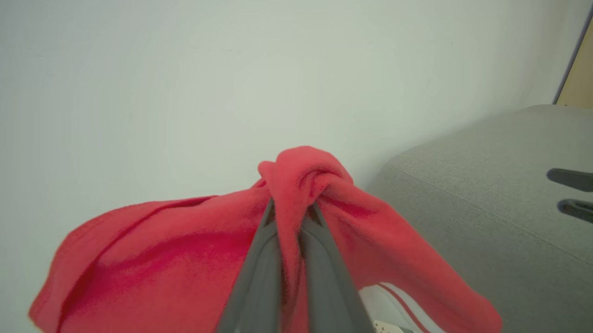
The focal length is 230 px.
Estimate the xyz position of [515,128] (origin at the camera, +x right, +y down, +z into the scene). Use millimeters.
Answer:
(641, -99, 631)

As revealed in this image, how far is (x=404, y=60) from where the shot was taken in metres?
0.602

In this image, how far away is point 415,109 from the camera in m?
0.703

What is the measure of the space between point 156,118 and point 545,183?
0.710 m

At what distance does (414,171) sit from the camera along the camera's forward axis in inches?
20.61

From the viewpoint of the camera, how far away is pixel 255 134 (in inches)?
19.19

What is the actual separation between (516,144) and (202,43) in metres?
0.727

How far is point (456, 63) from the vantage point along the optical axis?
70.6cm

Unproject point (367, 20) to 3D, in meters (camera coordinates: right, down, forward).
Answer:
(0.162, -0.320, 0.499)

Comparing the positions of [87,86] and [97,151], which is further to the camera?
[97,151]

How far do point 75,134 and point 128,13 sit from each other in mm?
202

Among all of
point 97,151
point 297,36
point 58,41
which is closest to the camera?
point 58,41

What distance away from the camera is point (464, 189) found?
43.8 centimetres

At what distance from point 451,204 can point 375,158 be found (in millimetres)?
291

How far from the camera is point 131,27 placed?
322 mm

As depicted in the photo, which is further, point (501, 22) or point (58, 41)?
point (501, 22)

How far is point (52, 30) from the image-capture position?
11.06 inches
